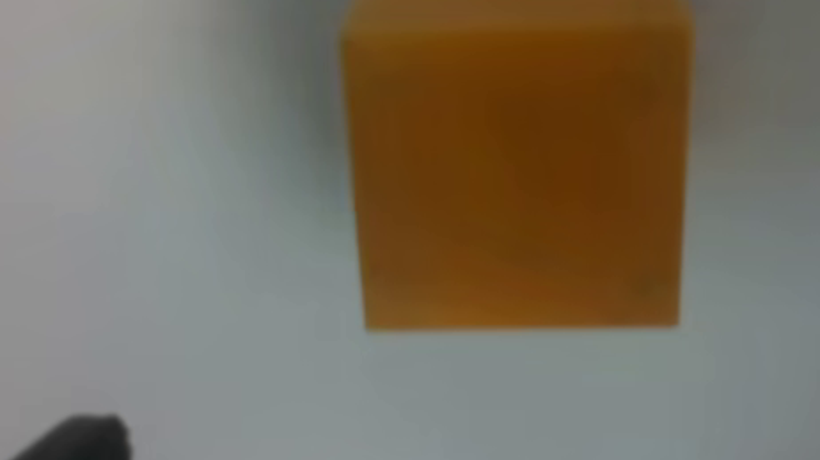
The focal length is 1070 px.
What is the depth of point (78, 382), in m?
0.17
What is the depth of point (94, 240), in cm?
16.4
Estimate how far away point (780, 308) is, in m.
0.17
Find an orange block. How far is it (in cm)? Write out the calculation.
Pixel: (513, 137)
Edges: (348, 135), (688, 130)
Size in pixels = √((688 − 348)² + (135 − 130)²) = 340 px
Real size ≈ 3.8 cm
Depth = focal length × real size ÷ size in pixels = 1070 × 3.8 ÷ 340 = 12.0 cm
